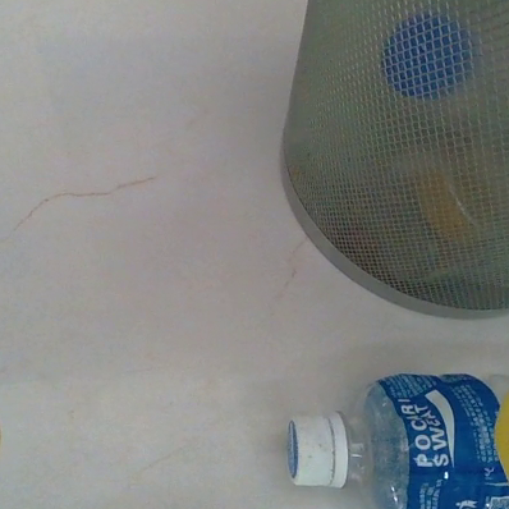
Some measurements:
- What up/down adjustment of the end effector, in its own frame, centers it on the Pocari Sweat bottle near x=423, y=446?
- 9.6 cm down in the wrist view.
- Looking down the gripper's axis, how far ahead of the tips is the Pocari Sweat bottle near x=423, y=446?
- About 7.6 cm along the axis.
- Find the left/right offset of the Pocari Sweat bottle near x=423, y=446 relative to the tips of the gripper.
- 7.3 cm to the right.
